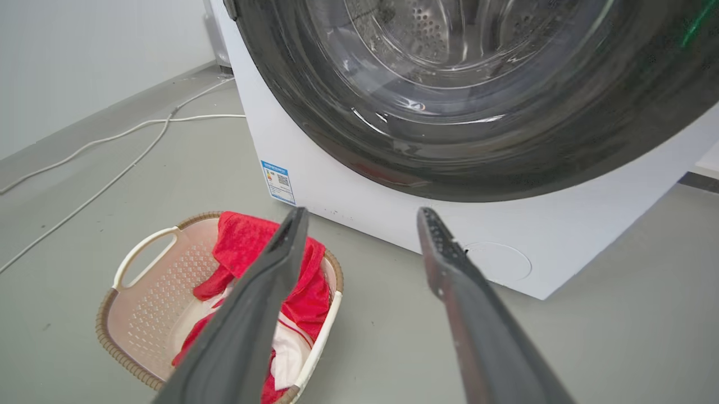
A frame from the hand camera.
From the camera, how far is the spot at pixel column 429, row 127, in m? Leave out the unit. 0.351
Give the depth of the spot at pixel column 447, row 278 relative to the camera. Measure in m. Leave out the unit. 0.081
I'd like the distance from the camera to the spot at pixel column 455, row 200. Measure in m. Leave out the unit. 0.376
Can you tell how far the spot at pixel column 496, row 141 is from the camera, in m? Leave out the unit. 0.310
0.3 m: is the spot at pixel column 310, row 54 farther than that from the camera? (Y/N) Y
How do the spot at pixel column 205, row 50 and the spot at pixel column 122, row 328 compare, which is closer to the camera? spot at pixel column 122, row 328
